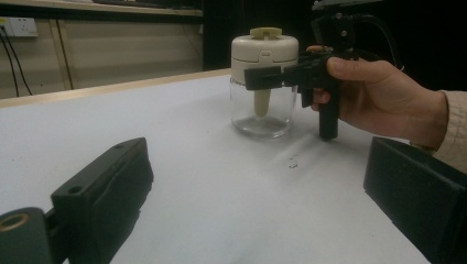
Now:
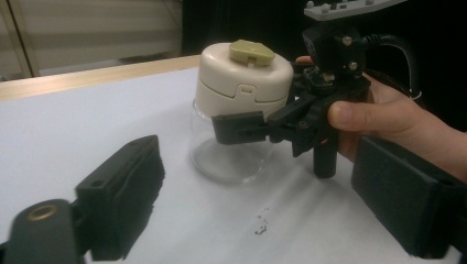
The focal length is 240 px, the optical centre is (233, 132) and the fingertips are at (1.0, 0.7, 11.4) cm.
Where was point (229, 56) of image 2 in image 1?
[251, 37]
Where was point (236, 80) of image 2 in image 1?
[257, 49]
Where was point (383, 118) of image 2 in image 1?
[368, 68]
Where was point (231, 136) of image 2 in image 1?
[258, 83]
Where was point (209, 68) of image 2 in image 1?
[238, 46]
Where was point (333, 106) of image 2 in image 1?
[329, 59]
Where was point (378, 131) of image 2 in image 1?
[365, 82]
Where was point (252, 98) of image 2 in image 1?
[271, 60]
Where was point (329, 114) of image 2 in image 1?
[327, 65]
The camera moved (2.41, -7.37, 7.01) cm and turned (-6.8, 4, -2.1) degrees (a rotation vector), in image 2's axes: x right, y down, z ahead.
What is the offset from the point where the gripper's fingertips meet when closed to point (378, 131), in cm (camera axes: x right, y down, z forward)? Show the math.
Match in image 1: (365, 82)
Lens distortion: small
With the camera's turn undone = (365, 82) rotated by (6.8, -4, 2.1) degrees = (350, 58)
Disparity in y = 58 − 131 = -73 px
Pixels from centre = 58 − 132 = -74 px
Depth = (focal length × move down − pixels from centre × move ahead) ÷ disparity = (240 × (-7.37) − (-74) × 7.01) ÷ (-73) = (-1768.8 − (-518.74)) ÷ (-73) = -1250.06 ÷ (-73) = 17.1 cm
Right of the camera = (x − centre x) × depth ÷ focal length = (378 − 233) × 17.1 ÷ 240 = 10.3 cm
Down from the camera = (y − centre y) × depth ÷ focal length = (131 − 132) × 17.1 ÷ 240 = -0.1 cm
From the fingertips = (right, down, depth) − fingertips = (10.3, -0.1, 17.1) − (1.0, 0.7, 11.4) = (9.3, -0.8, 5.7) cm
Between the fingers? no
